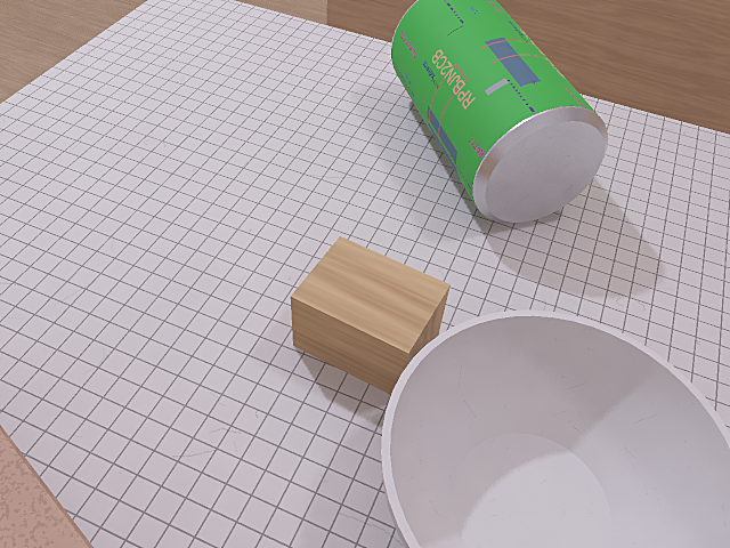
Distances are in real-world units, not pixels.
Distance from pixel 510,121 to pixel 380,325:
10.7 centimeters
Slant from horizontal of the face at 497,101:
35 degrees
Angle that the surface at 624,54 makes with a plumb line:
0 degrees
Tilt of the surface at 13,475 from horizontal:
0 degrees
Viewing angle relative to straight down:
41 degrees
